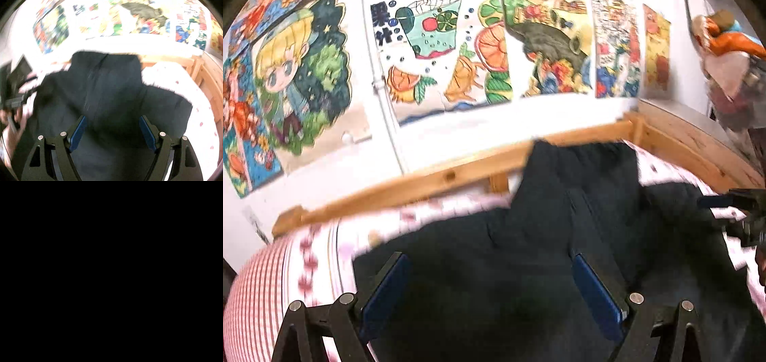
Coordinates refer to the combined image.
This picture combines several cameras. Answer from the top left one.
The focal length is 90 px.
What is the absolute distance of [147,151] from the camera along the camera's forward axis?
132mm

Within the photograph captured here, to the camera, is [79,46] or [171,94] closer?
[171,94]

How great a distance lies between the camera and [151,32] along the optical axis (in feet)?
1.078

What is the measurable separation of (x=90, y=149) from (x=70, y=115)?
0.126 metres

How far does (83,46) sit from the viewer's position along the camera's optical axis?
48.8cm

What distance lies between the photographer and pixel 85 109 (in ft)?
0.792

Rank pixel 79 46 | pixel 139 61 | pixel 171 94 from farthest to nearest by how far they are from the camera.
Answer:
1. pixel 79 46
2. pixel 139 61
3. pixel 171 94

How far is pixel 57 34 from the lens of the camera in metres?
0.416

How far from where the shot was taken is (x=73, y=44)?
18.85 inches

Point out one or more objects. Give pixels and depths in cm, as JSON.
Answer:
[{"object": "dark navy garment", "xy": [108, 86], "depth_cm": 24.5}]

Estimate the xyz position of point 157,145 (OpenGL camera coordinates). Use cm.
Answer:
(4.1, -4.7, -6.0)

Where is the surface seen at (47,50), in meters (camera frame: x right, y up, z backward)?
(-0.582, 0.391, -0.534)

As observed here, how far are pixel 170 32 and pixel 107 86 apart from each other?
44.8cm

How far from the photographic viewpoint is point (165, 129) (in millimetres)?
138

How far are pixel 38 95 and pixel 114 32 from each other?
0.481 metres

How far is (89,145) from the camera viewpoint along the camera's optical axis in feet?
0.514

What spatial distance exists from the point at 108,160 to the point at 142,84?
208mm

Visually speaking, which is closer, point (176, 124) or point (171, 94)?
point (176, 124)
